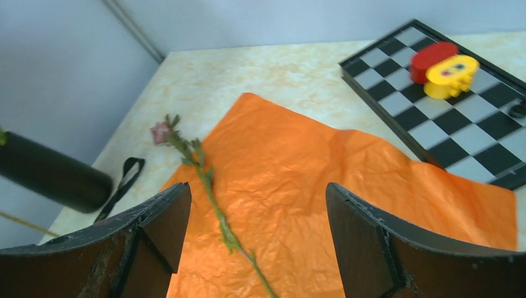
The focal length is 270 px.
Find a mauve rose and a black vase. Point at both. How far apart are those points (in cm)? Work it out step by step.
Mauve rose: pixel (161, 130), depth ~ 60.5 cm
Black vase: pixel (35, 167), depth ~ 48.6 cm
Gap across the image ~ 20.3 cm
Depth gap = 60.5 - 48.6 = 11.9 cm
Distance = sqrt(gap across the image**2 + depth gap**2) = sqrt(20.3**2 + 11.9**2) = 23.5 cm
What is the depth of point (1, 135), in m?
0.456
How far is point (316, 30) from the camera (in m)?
0.590
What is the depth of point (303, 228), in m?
0.400
